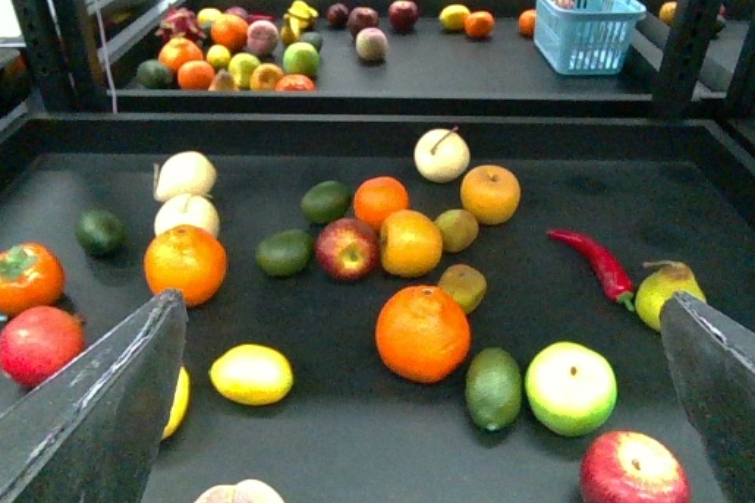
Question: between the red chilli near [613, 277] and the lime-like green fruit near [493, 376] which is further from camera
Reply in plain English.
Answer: Seen from the camera, of the red chilli near [613, 277] and the lime-like green fruit near [493, 376] the further one is the red chilli.

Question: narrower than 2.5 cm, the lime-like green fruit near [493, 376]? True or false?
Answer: false

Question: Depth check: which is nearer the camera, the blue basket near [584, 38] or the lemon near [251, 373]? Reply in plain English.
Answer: Of the blue basket near [584, 38] and the lemon near [251, 373], the one in front from the camera's view is the lemon.

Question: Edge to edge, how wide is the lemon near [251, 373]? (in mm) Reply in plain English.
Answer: For the lemon near [251, 373], the width is 83 mm.

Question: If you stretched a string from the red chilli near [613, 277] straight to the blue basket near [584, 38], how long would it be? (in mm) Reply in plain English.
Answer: The Euclidean distance from the red chilli near [613, 277] to the blue basket near [584, 38] measures 806 mm.

